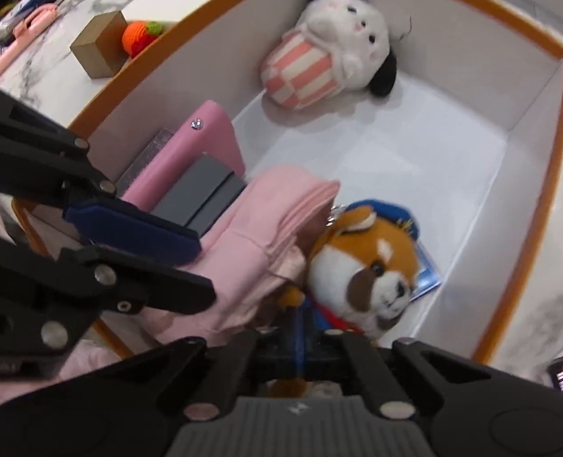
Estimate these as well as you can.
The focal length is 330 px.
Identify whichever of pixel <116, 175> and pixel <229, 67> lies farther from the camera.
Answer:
Pixel <229, 67>.
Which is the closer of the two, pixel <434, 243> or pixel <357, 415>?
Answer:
Pixel <357, 415>.
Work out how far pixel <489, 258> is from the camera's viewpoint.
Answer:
15.7 centimetres.
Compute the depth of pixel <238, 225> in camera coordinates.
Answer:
15.3 centimetres.
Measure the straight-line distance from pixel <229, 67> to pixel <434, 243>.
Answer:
20.1 centimetres.
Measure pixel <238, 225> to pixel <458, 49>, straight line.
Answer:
23.0 centimetres.
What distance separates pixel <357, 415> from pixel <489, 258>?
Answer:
14.7 centimetres.
